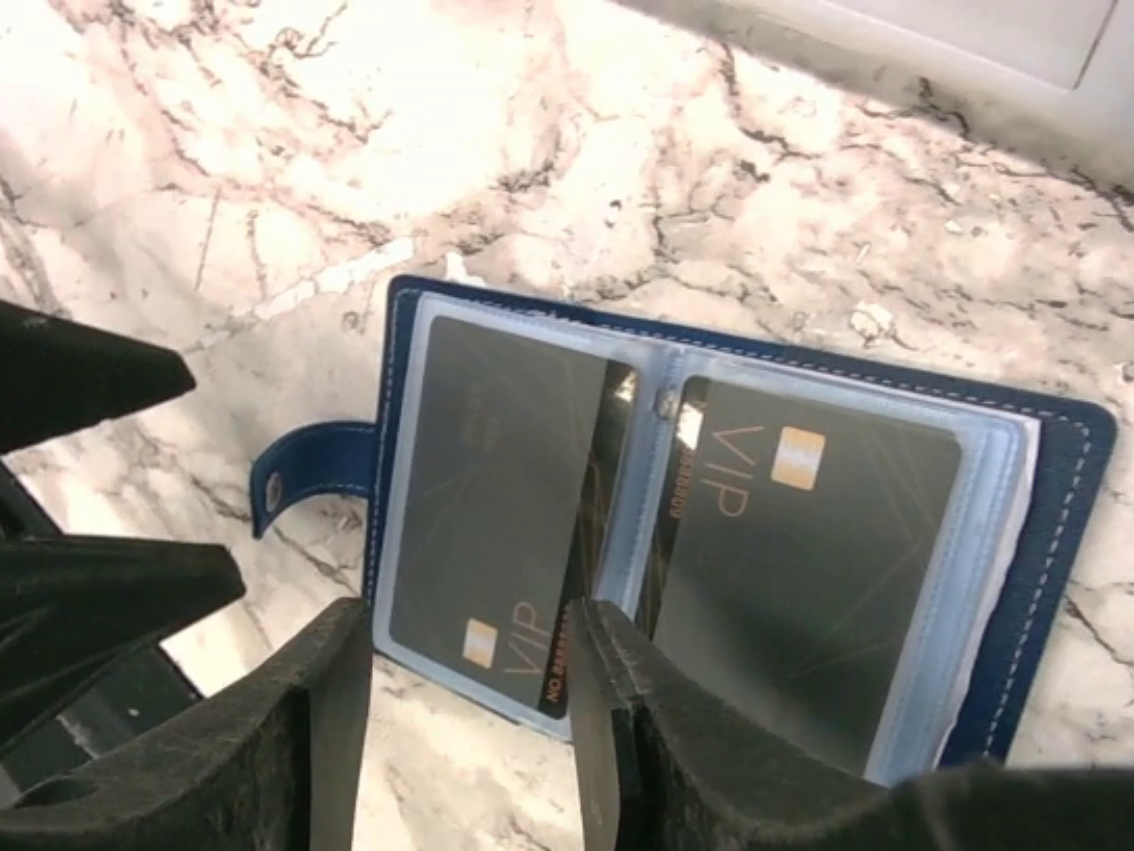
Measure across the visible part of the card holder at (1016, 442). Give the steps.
True span ≈ 17.0 cm
Edge pixels: (256, 464), (1053, 610)
Span in the image = √((1053 - 256)² + (610 - 464)²) = 810 px
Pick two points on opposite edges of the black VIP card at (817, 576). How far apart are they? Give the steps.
True span ≈ 5.2 cm
Edge pixels: (655, 527), (916, 606)
Span in the image = √((916 - 655)² + (606 - 527)²) = 273 px
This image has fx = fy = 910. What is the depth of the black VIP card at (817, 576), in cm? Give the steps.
Distance = focal length · true span / span in the image = 910 · 5.2 / 273 = 17.3 cm
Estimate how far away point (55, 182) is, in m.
0.317
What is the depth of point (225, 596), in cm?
18.7
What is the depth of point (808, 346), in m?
0.179
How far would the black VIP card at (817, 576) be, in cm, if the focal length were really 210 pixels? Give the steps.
Distance = focal length · true span / span in the image = 210 · 5.2 / 273 = 4.0 cm
